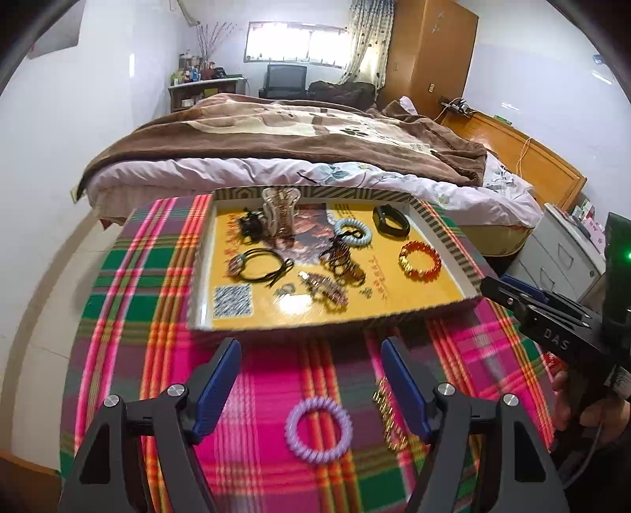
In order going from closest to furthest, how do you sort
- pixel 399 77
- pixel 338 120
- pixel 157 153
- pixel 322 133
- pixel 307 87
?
pixel 157 153
pixel 322 133
pixel 338 120
pixel 399 77
pixel 307 87

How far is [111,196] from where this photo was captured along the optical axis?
50.9 cm

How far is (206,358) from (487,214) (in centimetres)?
97.2

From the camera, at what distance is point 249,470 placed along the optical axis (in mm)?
129

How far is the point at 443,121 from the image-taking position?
64.74 inches

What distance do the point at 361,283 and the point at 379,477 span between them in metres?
0.20

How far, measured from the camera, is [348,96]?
1877 millimetres

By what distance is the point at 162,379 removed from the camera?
0.539 ft

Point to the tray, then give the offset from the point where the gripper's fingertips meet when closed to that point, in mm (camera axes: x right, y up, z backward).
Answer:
(465,268), offset (205, 45, -148)

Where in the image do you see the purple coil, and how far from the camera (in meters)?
[318,429], 0.160 meters

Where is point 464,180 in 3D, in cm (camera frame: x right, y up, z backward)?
(61.4, 38.5, -78.4)

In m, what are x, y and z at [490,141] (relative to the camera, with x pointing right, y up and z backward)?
(1.290, 0.974, -1.197)

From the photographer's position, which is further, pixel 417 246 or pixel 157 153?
pixel 157 153

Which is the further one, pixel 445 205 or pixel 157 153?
pixel 445 205

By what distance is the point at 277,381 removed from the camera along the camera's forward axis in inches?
7.25

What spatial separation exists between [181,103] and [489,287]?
2.79 metres

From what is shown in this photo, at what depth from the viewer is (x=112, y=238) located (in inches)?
38.41

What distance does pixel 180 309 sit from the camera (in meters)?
0.22

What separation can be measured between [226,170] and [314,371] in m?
0.57
